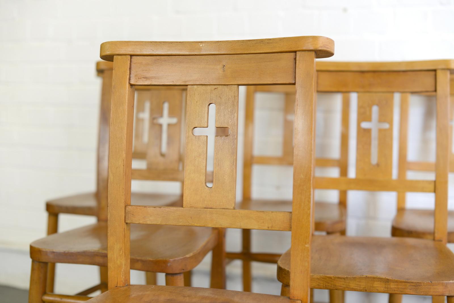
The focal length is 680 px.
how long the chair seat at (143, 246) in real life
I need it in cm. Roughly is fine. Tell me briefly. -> Lengthwise, the chair seat at (143, 246) comes in at around 37 centimeters.
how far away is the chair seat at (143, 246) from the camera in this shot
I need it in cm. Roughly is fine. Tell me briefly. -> The camera sees the chair seat at (143, 246) at a depth of 136 centimeters.
